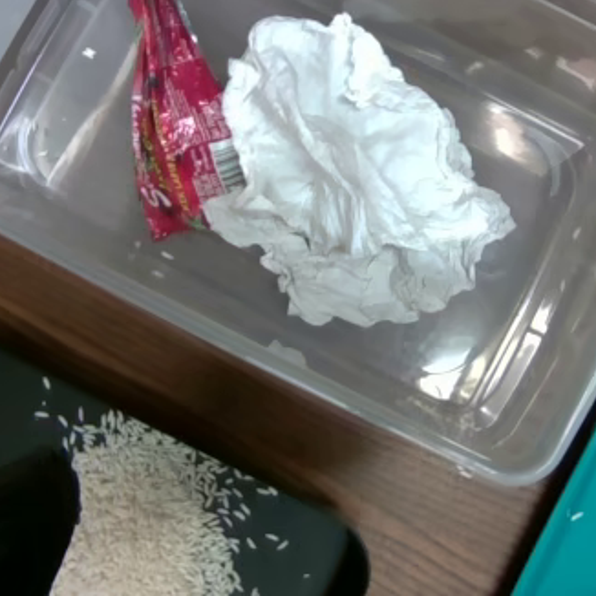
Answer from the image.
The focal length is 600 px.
What's the distance to the red wrapper from the camera position? Round it.

30 centimeters

I'd like to know the width of the white tissue. Round it.

11 centimeters

How far from the camera would you say the white tissue is? Round it.

29 centimeters

